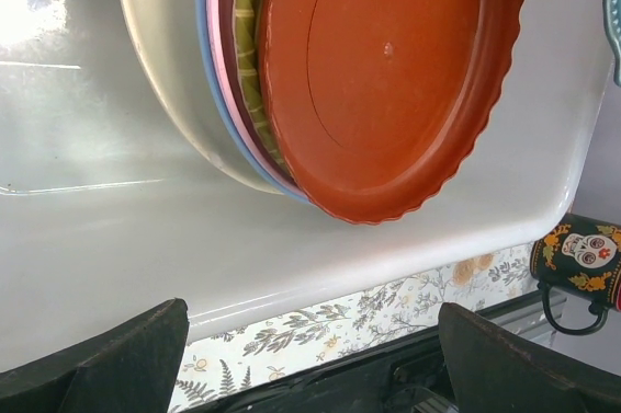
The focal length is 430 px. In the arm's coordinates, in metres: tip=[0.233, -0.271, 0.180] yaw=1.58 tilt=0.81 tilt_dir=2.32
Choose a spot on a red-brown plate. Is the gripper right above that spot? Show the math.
Red-brown plate: pixel (382, 83)
Spot straight below the gripper: (240, 267)
Gap right in the image ~ 0.093 m
Gap up in the image ~ 0.076 m
Image right, in the arm's axes = (cos(yaw), sin(yaw)) = (cos(1.58), sin(1.58)) = (-0.009, 1.000)
Image up, in the arm's axes = (-sin(yaw), cos(yaw)) = (-1.000, -0.009)
Move = gap right * image right + gap up * image up = 0.093 * (-0.009, 1.000) + 0.076 * (-1.000, -0.009) = (-0.077, 0.092) m
Goal = tip + move = (0.233, -0.271) + (-0.077, 0.092) = (0.156, -0.179) m
Length of the move = sqrt((-0.077)**2 + 0.092**2) = 0.120 m
Lined up (within 0.02 m)? 0.120 >= 0.02, so no
